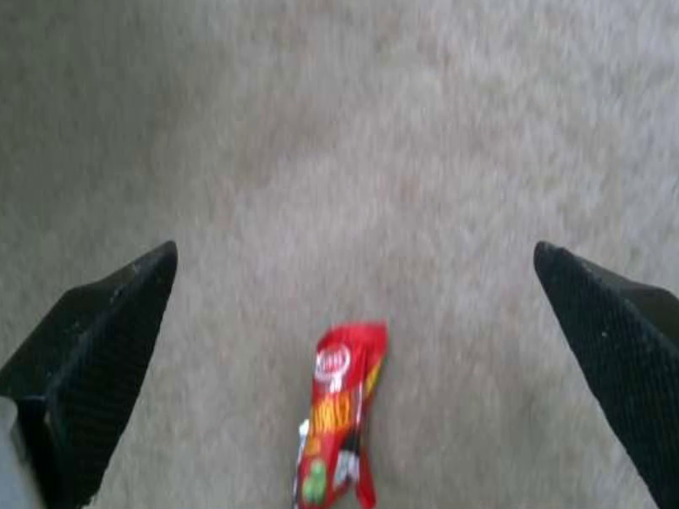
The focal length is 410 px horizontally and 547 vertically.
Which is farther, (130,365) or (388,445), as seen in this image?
(388,445)

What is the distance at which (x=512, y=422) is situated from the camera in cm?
21.7

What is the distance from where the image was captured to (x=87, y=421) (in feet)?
0.25

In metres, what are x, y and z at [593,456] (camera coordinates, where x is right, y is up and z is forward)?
(0.128, -0.076, 0.215)

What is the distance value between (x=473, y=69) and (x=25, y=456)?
0.853ft

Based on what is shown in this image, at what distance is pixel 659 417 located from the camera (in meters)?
0.08

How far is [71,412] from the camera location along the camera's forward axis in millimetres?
70

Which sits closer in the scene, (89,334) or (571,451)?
(89,334)

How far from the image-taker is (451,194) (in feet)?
0.79

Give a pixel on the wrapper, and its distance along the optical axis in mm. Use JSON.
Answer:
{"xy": [339, 419], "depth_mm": 206}

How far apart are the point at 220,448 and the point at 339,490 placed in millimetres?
64

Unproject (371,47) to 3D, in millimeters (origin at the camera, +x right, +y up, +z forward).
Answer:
(20, 99, 259)

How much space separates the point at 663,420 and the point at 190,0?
288mm

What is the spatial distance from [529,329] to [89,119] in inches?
10.87

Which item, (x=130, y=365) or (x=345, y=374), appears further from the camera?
(x=345, y=374)

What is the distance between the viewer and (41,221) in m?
0.23

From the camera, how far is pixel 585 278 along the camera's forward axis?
0.332 ft

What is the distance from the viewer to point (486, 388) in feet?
0.72
